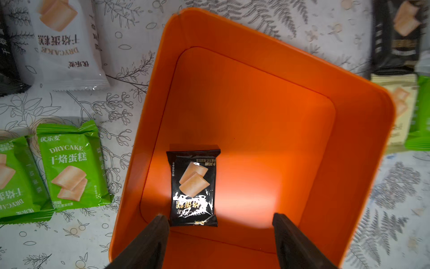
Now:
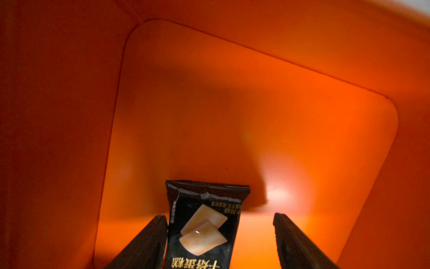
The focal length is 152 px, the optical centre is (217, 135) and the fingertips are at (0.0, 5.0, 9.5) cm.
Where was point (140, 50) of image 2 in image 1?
[185, 64]
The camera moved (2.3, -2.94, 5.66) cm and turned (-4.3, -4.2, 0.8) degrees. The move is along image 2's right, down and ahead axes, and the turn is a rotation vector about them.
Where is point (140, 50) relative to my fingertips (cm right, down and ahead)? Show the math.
Same point in image 1: (185, 64)
Lens distortion: small
Corrected for the turn = (185, 64) rotated by (4.3, 4.2, -0.8) degrees = (194, 51)
Parallax in x = 194 − 140 = 54 px
Pixels from centre = 194 − 217 = -23 px
Depth = (focal length × move right − pixels from centre × move ahead) / parallax = (152 × 2.3 − (-23) × 5.66) / 54 = (349.6 − (-130.18)) / 54 = 479.78 / 54 = 8.9 cm
Right of the camera ≈ -4.5 cm
Down from the camera ≈ -4.7 cm
From the fingertips = (right, down, depth) − fingertips = (-4.5, -4.7, 8.9) − (0.0, 5.0, 9.5) = (-4.5, -9.7, -0.6) cm
Between the fingers? no
